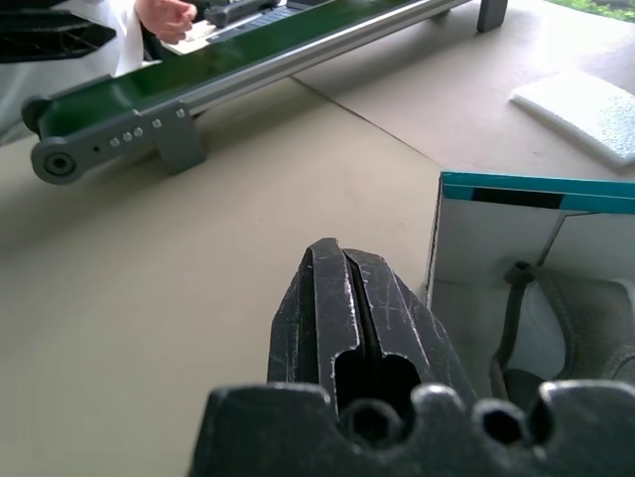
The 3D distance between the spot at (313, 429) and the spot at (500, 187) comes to 13 cm.
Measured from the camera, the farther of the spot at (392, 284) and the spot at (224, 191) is the spot at (224, 191).
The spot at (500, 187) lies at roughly 15 cm from the camera.
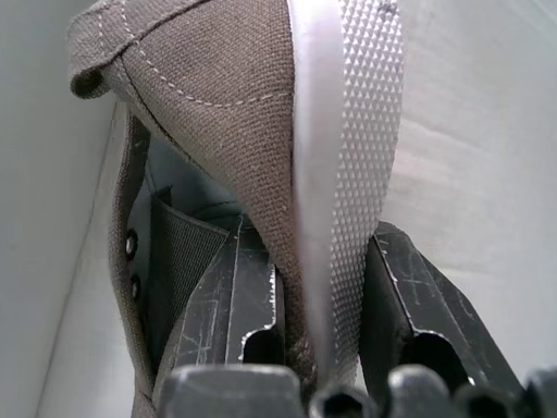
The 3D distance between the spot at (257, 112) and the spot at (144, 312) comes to 7 cm.
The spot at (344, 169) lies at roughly 7 cm from the camera.
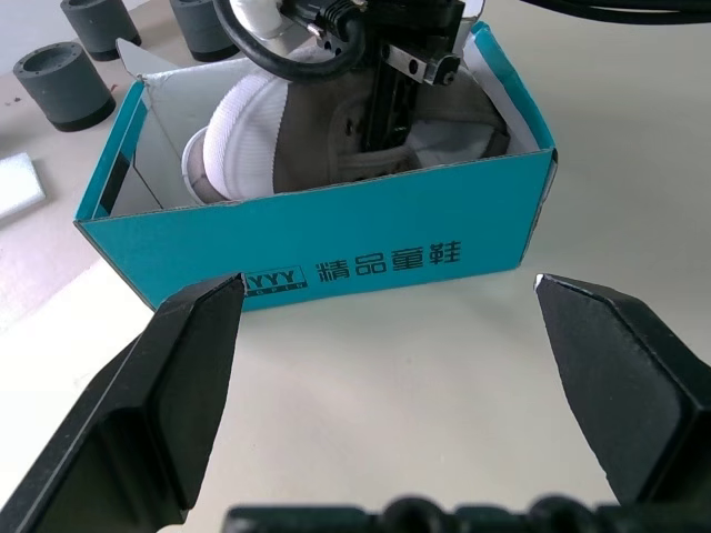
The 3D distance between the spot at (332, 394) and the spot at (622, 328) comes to 16 cm.
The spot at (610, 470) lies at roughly 7 cm from the camera.
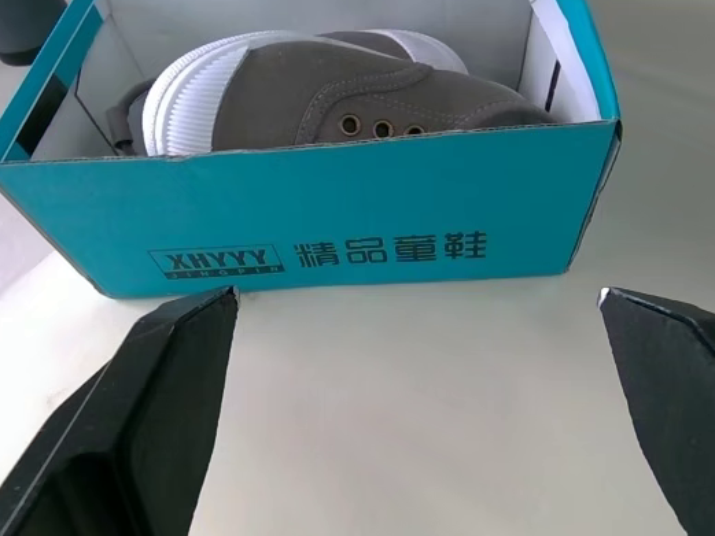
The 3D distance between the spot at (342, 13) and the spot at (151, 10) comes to 9 cm.
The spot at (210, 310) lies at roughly 9 cm from the camera.
